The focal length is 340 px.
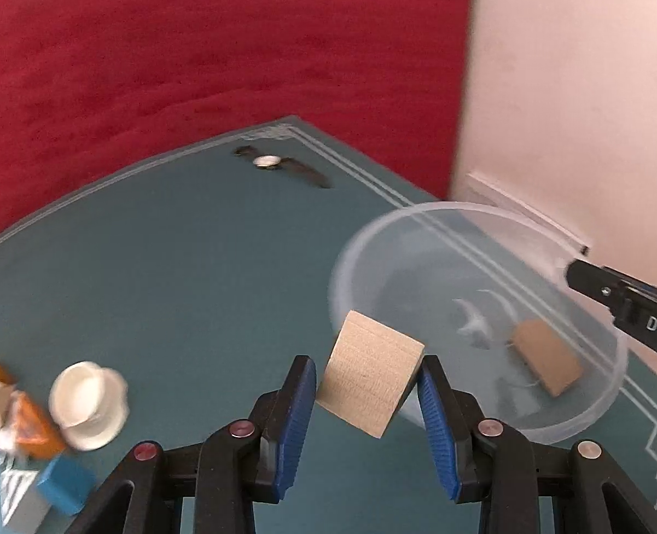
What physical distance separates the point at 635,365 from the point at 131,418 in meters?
0.370

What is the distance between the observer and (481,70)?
716 millimetres

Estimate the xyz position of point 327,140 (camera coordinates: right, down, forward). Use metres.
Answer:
(-0.004, -0.190, 0.487)

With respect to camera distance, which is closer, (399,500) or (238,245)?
(399,500)

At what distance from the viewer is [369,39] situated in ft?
1.828

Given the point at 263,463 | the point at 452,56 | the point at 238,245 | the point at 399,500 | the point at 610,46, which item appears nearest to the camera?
the point at 263,463

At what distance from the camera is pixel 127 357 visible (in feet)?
0.696

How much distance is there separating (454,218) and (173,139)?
46.9cm

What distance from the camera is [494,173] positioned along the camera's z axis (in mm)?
819

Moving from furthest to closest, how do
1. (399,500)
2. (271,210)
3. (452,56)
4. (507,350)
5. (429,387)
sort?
(452,56), (271,210), (507,350), (399,500), (429,387)

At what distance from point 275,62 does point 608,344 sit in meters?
0.614

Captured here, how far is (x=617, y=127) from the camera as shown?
0.456 m

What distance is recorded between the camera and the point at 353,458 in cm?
16.0

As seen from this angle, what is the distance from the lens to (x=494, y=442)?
0.209 ft

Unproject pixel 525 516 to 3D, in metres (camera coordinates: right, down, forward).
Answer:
(0.034, 0.045, 0.040)

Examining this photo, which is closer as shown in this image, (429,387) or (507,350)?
(429,387)

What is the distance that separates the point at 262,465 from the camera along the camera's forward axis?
6.6cm

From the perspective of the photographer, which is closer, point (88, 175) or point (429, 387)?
point (429, 387)

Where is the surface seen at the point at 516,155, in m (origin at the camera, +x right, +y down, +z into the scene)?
(0.472, -0.291, 0.733)

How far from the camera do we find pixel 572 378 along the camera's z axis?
0.161 meters

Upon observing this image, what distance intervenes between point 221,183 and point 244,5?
0.325 meters

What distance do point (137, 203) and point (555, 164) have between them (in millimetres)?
832

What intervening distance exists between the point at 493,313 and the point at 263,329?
167 millimetres
